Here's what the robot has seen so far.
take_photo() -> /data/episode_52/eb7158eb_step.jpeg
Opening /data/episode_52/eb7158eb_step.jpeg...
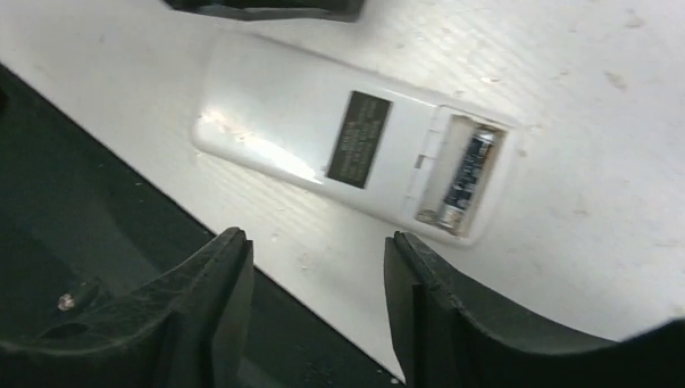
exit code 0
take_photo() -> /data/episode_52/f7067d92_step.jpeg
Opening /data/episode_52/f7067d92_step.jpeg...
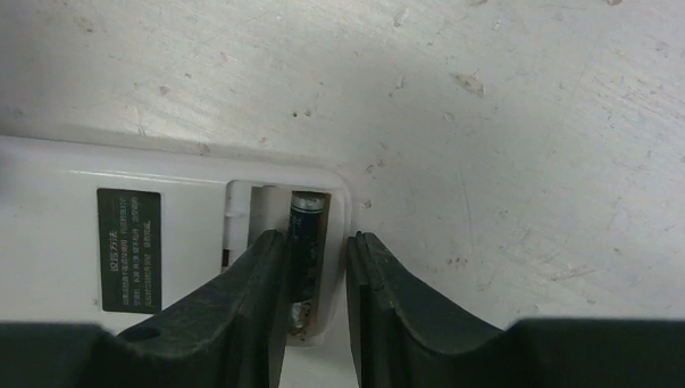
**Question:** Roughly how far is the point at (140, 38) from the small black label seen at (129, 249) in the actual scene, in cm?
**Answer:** 5.9 cm

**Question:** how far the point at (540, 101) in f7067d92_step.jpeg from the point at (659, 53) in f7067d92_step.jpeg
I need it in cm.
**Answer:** 3.5 cm

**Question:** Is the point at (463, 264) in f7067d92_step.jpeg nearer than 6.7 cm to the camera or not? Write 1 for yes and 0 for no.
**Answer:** 0

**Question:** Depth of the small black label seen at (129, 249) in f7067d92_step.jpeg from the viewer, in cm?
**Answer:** 13.5 cm

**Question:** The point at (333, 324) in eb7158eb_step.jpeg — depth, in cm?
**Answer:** 22.9 cm

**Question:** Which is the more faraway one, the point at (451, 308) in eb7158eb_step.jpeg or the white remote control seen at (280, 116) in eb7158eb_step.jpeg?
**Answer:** the white remote control seen at (280, 116) in eb7158eb_step.jpeg

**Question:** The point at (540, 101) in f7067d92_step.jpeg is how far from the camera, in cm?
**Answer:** 14.2 cm

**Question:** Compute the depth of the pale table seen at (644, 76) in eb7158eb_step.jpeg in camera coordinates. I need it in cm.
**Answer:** 19.6 cm

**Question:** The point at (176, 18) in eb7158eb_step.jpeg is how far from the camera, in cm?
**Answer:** 22.6 cm

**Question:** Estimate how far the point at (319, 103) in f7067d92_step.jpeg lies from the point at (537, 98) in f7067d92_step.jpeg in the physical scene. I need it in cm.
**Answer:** 6.2 cm

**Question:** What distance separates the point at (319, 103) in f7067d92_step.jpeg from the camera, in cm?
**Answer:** 14.2 cm

